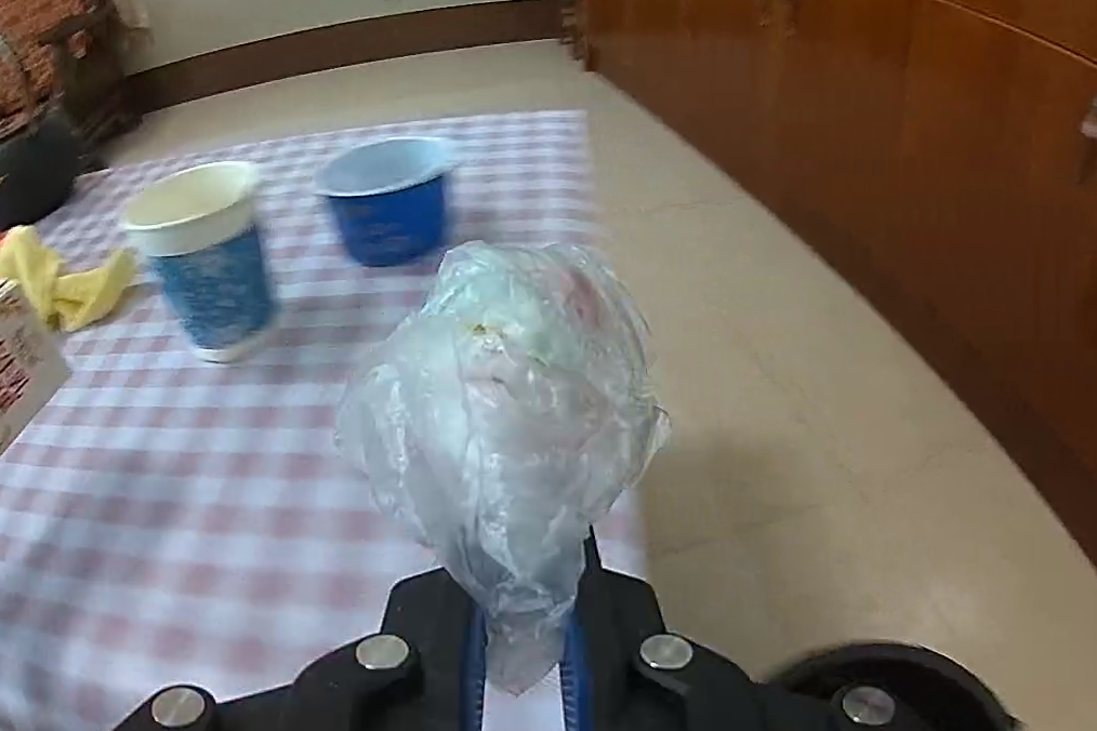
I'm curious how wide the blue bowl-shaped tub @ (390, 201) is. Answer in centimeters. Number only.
6.7
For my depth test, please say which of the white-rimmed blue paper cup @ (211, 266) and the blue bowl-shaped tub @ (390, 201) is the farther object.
blue bowl-shaped tub
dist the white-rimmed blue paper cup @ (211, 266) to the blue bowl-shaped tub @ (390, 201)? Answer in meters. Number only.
0.105
